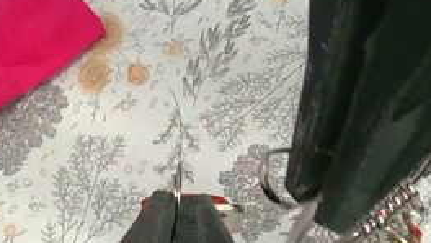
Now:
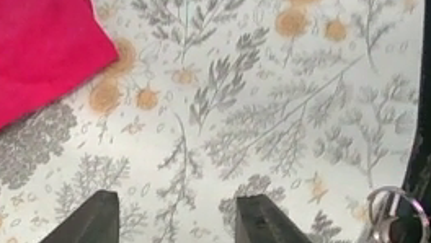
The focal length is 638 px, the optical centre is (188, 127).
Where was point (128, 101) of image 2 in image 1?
[118, 77]
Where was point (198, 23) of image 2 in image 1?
out of view
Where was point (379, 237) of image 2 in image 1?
moved
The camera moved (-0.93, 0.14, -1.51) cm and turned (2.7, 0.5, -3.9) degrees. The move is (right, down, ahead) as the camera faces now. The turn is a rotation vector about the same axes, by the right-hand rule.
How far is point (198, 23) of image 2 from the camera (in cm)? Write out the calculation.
Same point in image 1: out of view, so can't triangulate
Estimated depth ≈ 57.7 cm
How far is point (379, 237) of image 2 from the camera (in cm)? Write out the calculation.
Same point in image 1: it moved, so can't triangulate
Estimated depth ≈ 16.6 cm
